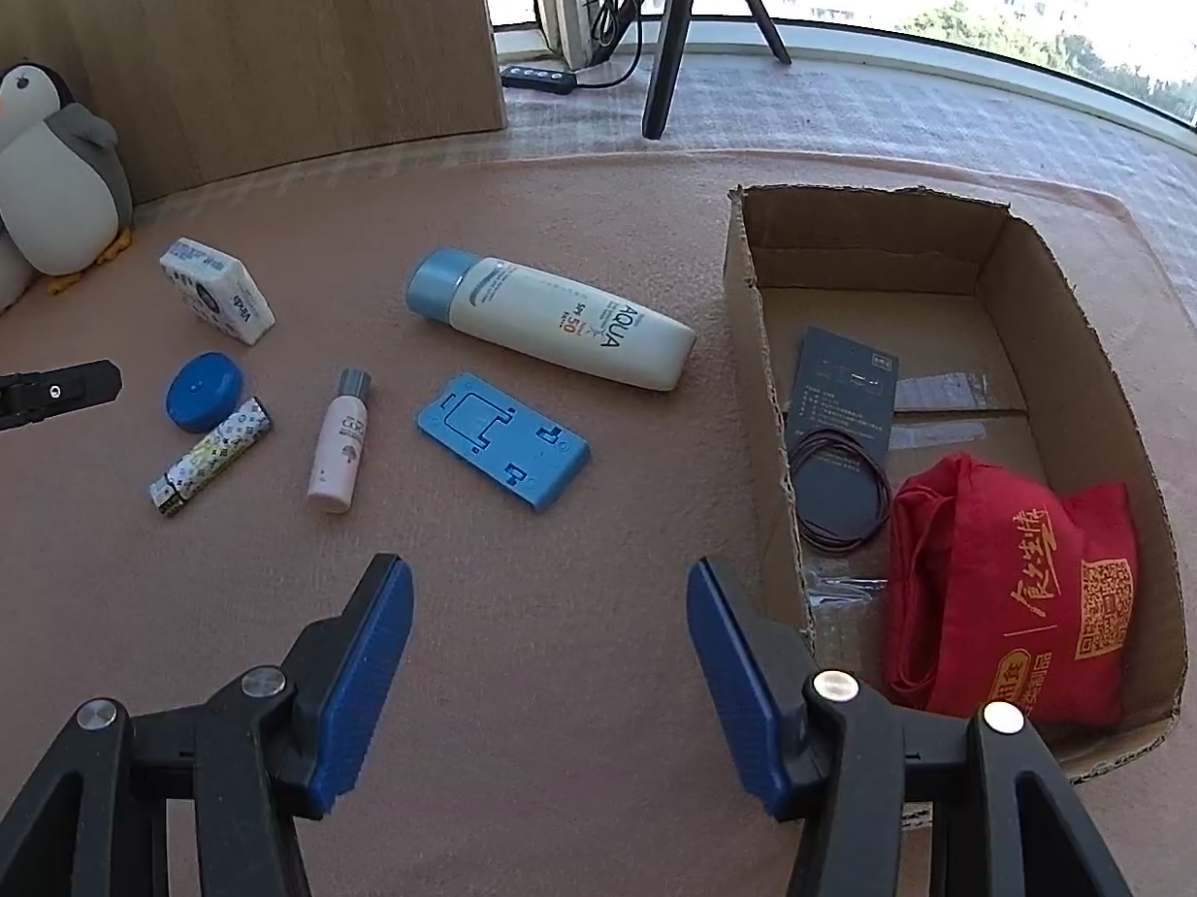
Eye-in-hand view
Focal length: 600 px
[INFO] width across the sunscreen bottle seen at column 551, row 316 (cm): 4.2
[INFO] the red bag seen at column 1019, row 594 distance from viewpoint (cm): 14.8
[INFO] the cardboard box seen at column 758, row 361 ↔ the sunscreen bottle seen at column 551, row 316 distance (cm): 10.1
